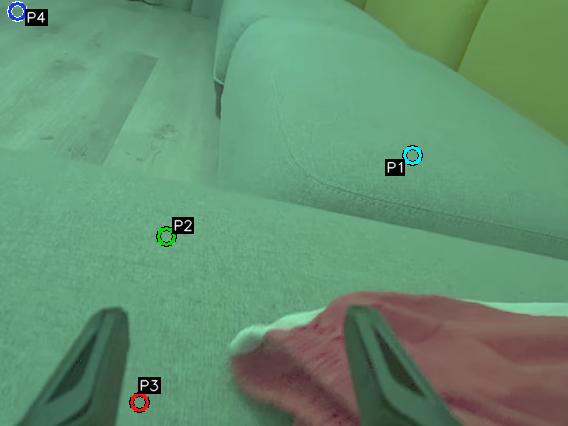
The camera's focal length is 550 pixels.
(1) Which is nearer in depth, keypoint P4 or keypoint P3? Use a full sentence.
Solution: When keypoint P4 and keypoint P3 are compared by distance to the camera, the closer is keypoint P3.
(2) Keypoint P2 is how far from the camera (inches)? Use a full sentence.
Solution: In camera coordinates, keypoint P2 has a depth of 11.8 inches.
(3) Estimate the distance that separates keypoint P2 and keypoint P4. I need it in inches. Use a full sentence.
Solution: The direct distance between keypoint P2 and keypoint P4 works out to 99.9 inches.
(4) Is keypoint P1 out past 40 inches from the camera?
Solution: No.
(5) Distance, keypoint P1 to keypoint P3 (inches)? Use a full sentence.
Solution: In the real scene, keypoint P1 and keypoint P3 are separated by 20.6 inches, point to point.
